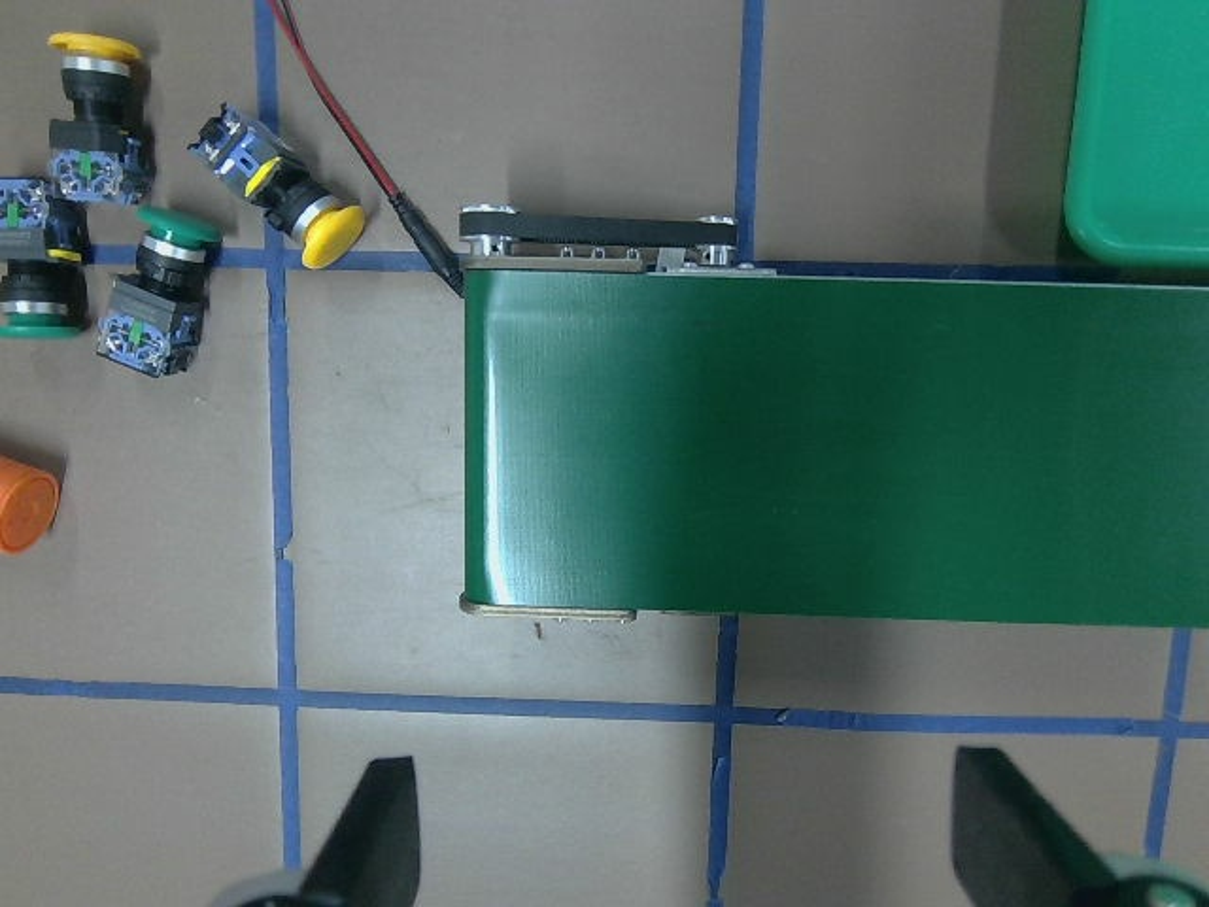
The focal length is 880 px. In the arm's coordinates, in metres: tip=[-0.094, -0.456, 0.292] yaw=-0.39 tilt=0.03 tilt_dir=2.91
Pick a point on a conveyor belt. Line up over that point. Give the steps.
Conveyor belt: at (832, 444)
Where the gripper would land: (656, 526)
Error right in the picture ≈ 0.077 m
Error up in the picture ≈ 0.035 m
Picture right, in the arm's axes = (cos(yaw), sin(yaw)) = (cos(-0.39), sin(-0.39)) = (0.925, -0.380)
Picture up, in the arm's axes = (-sin(yaw), cos(yaw)) = (0.380, 0.925)
Move = error right × picture right + error up × picture up = 0.077 × (0.925, -0.380) + 0.035 × (0.380, 0.925) = (0.085, 0.003) m
Goal = tip + move = (-0.094, -0.456) + (0.085, 0.003) = (-0.009, -0.453) m
Distance to move = √(0.085² + 0.003²) = 0.085 m
Already lined up (within 0.02 m)? 0.085 ≥ 0.02, so no
